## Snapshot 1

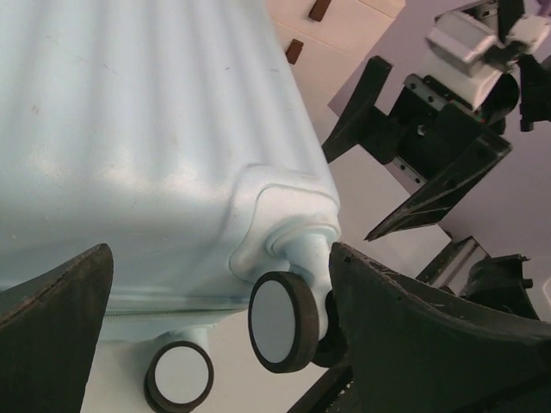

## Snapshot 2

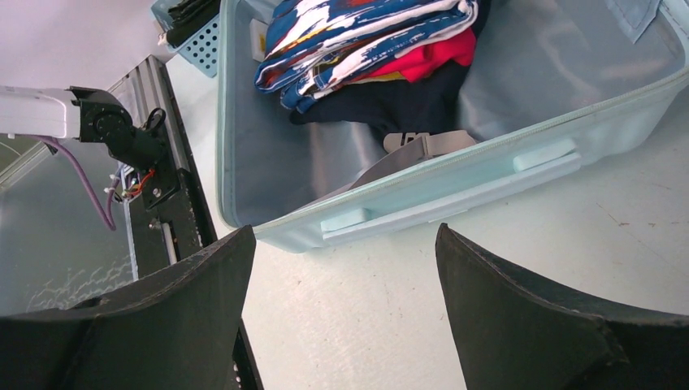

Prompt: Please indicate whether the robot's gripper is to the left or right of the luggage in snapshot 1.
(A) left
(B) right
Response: (B) right

